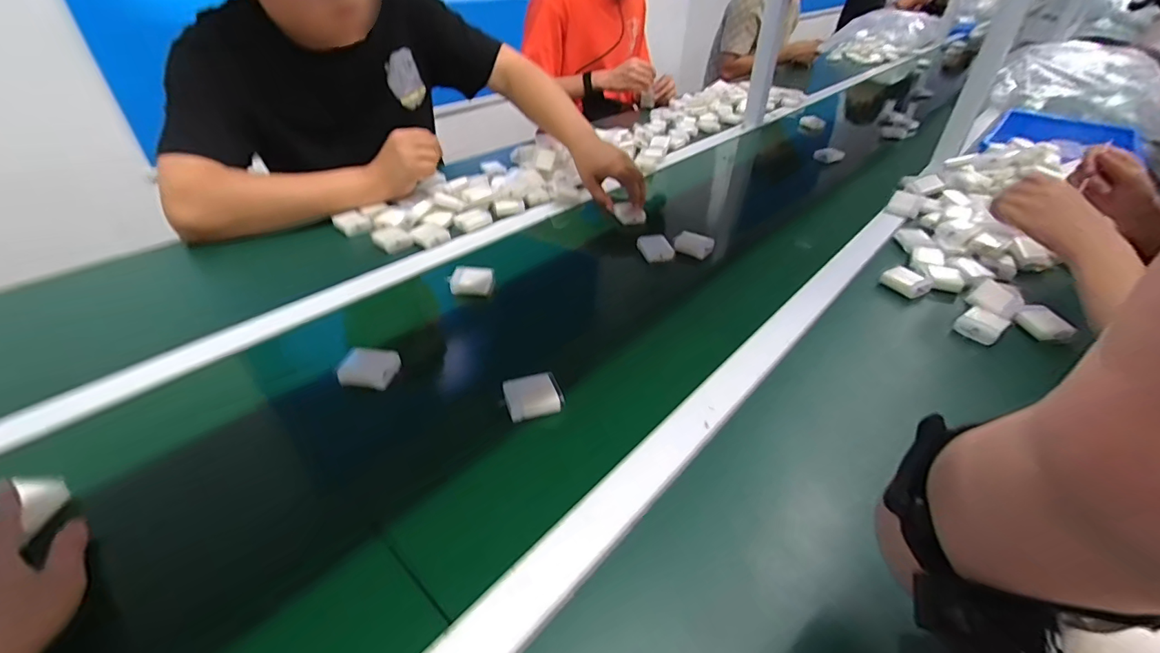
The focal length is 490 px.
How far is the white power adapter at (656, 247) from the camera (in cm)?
70.8
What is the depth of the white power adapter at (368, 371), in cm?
49.9
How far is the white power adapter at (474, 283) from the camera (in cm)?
63.4
